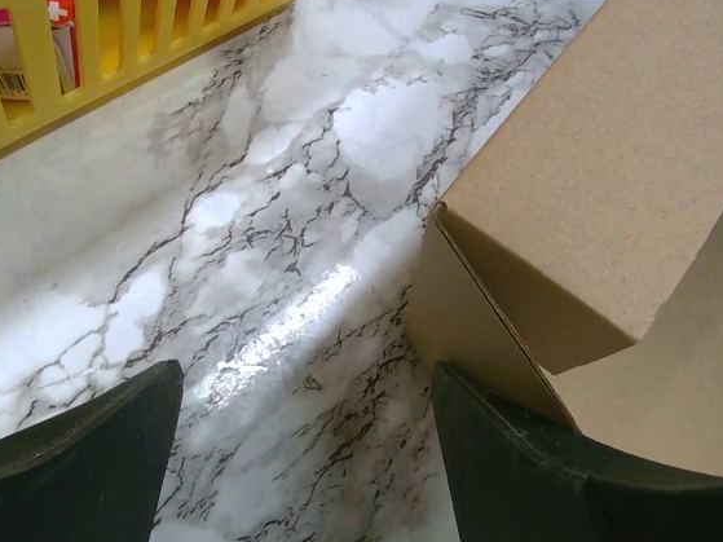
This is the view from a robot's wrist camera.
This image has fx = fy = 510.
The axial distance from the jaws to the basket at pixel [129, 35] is 3.4 inches.
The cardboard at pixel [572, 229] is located 3.2 inches from the end effector's fingertips.
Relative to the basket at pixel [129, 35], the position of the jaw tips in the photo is lower.
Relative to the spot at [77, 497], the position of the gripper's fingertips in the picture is higher.
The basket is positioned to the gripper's left.
